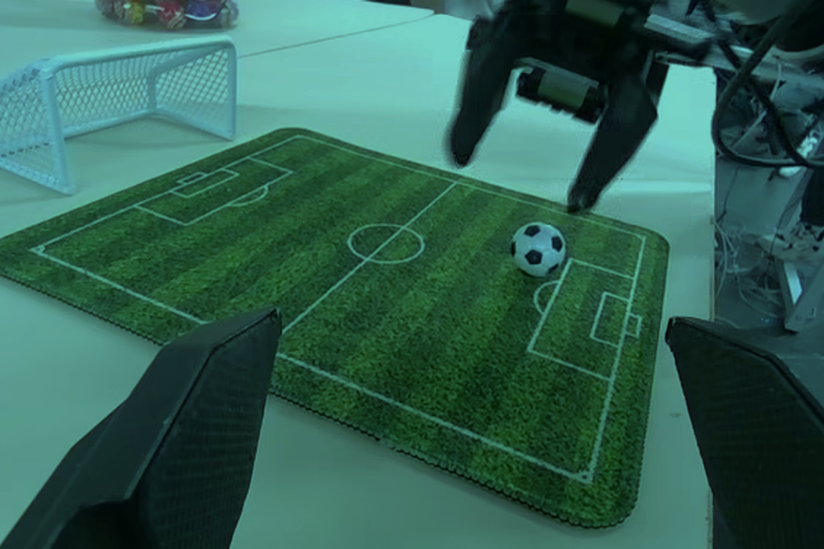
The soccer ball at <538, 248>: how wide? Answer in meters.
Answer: 0.025 metres
